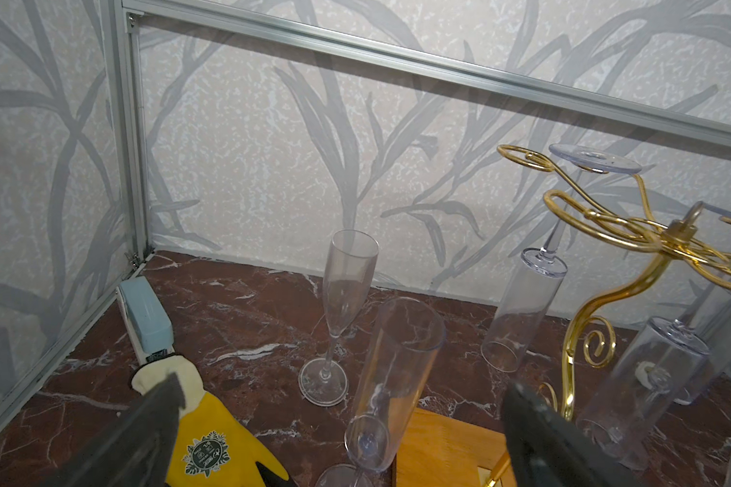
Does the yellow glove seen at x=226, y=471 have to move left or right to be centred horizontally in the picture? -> Right.
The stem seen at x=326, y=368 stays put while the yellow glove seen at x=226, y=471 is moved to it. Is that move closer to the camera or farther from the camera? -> Farther.
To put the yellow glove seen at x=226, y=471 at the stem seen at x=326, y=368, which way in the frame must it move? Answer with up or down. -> Up.
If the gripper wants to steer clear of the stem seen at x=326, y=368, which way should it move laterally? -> Right.
